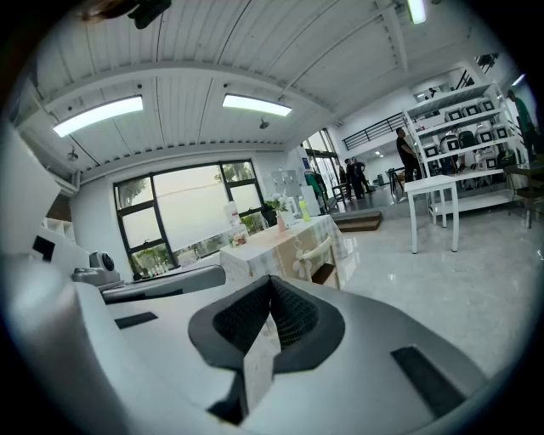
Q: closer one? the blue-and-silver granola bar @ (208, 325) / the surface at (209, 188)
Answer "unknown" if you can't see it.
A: unknown
Q: Could you work out the distance between the surface at (257, 217) and the surface at (374, 131)?
A: 4.66 m
Q: Can the camera see the chair right now? True or false?
A: true
